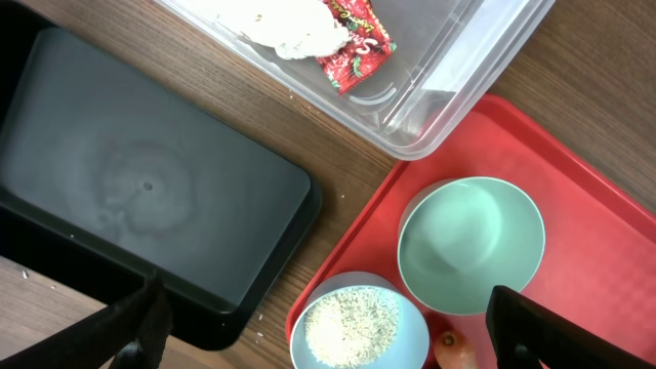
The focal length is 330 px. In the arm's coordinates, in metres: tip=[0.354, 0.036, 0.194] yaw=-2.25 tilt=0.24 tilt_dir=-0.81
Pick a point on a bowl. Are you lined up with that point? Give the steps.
Bowl: at (473, 226)
Going straight down, the gripper lands at: (320, 173)
Gap right in the picture: about 0.142 m
Gap up in the picture: about -0.049 m
Picture right, in the arm's axes = (cos(yaw), sin(yaw)) = (cos(-2.25), sin(-2.25)) = (-0.628, -0.778)
Picture up, in the arm's axes = (-sin(yaw), cos(yaw)) = (0.778, -0.628)
Move = gap right * picture right + gap up * picture up = 0.142 * (-0.628, -0.778) + (-0.049) * (0.778, -0.628) = (-0.127, -0.080) m
New position = tip + move = (0.354, 0.036) + (-0.127, -0.080) = (0.227, -0.044) m
Distance to move = sqrt((-0.127)^2 + (-0.080)^2) = 0.150 m
Lined up (within 0.02 m)? 0.150 >= 0.02, so no
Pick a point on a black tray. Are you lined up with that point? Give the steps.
Black tray: at (141, 191)
Going straight down, the gripper lands at: (320, 173)
Gap right in the picture: about -0.158 m
Gap up in the picture: about -0.016 m
Picture right, in the arm's axes = (cos(yaw), sin(yaw)) = (cos(-2.25), sin(-2.25)) = (-0.628, -0.778)
Picture up, in the arm's axes = (-sin(yaw), cos(yaw)) = (0.778, -0.628)
Move = gap right * picture right + gap up * picture up = -0.158 * (-0.628, -0.778) + (-0.016) * (0.778, -0.628) = (0.087, 0.133) m
New position = tip + move = (0.354, 0.036) + (0.087, 0.133) = (0.441, 0.169) m
Distance to move = sqrt(0.087^2 + 0.133^2) = 0.159 m
Lined up (within 0.02 m)? 0.159 >= 0.02, so no
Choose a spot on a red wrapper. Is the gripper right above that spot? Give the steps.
Red wrapper: at (365, 52)
Going straight down, the gripper lands at: (320, 173)
Gap right in the picture: about 0.033 m
Gap up in the picture: about 0.097 m
Picture right, in the arm's axes = (cos(yaw), sin(yaw)) = (cos(-2.25), sin(-2.25)) = (-0.628, -0.778)
Picture up, in the arm's axes = (-sin(yaw), cos(yaw)) = (0.778, -0.628)
Move = gap right * picture right + gap up * picture up = 0.033 * (-0.628, -0.778) + 0.097 * (0.778, -0.628) = (0.055, -0.087) m
New position = tip + move = (0.354, 0.036) + (0.055, -0.087) = (0.409, -0.051) m
Distance to move = sqrt(0.055^2 + (-0.087)^2) = 0.103 m
Lined up (within 0.02 m)? 0.103 >= 0.02, so no
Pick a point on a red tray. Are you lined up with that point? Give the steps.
Red tray: at (592, 283)
Going straight down, the gripper lands at: (320, 173)
Gap right in the picture: about 0.274 m
Gap up in the picture: about -0.112 m
Picture right, in the arm's axes = (cos(yaw), sin(yaw)) = (cos(-2.25), sin(-2.25)) = (-0.628, -0.778)
Picture up, in the arm's axes = (-sin(yaw), cos(yaw)) = (0.778, -0.628)
Move = gap right * picture right + gap up * picture up = 0.274 * (-0.628, -0.778) + (-0.112) * (0.778, -0.628) = (-0.259, -0.143) m
New position = tip + move = (0.354, 0.036) + (-0.259, -0.143) = (0.095, -0.107) m
Distance to move = sqrt((-0.259)^2 + (-0.143)^2) = 0.296 m
Lined up (within 0.02 m)? 0.296 >= 0.02, so no
